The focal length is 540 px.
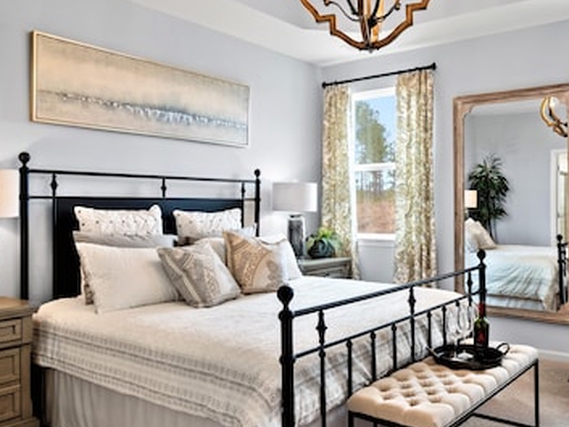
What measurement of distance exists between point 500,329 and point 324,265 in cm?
168

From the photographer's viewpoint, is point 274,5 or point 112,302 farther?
point 274,5

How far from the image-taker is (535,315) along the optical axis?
14.2 feet

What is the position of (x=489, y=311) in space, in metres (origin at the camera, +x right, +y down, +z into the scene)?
(1.82, 0.88, 4.59)

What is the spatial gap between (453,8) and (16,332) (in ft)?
12.6

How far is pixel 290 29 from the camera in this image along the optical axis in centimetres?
469

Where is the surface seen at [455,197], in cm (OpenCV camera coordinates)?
(159, -15, 482)

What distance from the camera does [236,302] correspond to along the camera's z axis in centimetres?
333

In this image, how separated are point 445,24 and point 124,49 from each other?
2606mm

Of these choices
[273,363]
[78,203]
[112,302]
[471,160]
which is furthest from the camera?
[471,160]

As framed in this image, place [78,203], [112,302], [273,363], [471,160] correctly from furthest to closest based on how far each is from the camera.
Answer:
[471,160] > [78,203] > [112,302] > [273,363]

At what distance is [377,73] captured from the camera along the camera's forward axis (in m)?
5.37

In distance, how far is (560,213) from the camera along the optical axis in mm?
4172

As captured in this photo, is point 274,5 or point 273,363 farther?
point 274,5

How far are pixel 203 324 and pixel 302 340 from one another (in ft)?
1.83

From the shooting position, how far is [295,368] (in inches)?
86.8

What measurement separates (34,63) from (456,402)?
325cm

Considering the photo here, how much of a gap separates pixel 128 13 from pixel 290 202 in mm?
2025

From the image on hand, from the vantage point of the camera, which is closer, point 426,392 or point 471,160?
point 426,392

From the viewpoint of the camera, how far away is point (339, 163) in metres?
5.60

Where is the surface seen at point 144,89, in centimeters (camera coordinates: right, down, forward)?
(-105, -95, 424)

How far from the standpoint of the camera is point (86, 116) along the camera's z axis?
12.9ft

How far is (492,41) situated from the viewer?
456 cm
